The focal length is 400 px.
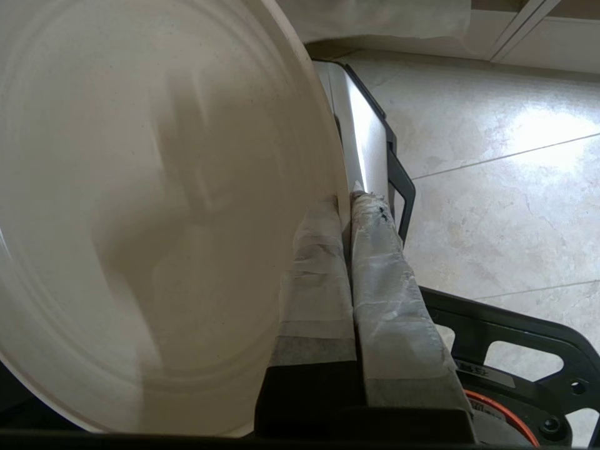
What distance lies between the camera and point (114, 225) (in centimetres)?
20.5

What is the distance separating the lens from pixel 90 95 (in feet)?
0.61

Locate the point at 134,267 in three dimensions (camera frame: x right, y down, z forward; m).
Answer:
(-0.084, 0.022, 0.207)

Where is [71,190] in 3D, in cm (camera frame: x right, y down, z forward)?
(-11.3, -1.7, 20.2)

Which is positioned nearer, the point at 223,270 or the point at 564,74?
the point at 223,270

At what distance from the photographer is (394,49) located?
894mm

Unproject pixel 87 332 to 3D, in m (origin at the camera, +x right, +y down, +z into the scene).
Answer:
(-0.107, 0.054, 0.206)

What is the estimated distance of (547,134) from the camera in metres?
0.86

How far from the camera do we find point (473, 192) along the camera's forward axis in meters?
0.94

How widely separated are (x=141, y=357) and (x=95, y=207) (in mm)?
79

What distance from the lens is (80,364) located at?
0.20m

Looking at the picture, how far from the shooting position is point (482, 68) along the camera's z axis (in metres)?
0.87

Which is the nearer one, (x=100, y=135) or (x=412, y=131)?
(x=100, y=135)

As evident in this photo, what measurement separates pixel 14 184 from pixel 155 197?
6.9 centimetres

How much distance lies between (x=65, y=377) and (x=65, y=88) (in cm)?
13.6

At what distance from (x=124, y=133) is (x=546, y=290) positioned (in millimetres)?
1023

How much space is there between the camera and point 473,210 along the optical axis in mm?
946

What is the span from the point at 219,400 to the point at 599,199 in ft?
3.24

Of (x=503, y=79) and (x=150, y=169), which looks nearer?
(x=150, y=169)

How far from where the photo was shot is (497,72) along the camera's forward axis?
867 mm

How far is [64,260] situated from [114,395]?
0.07m
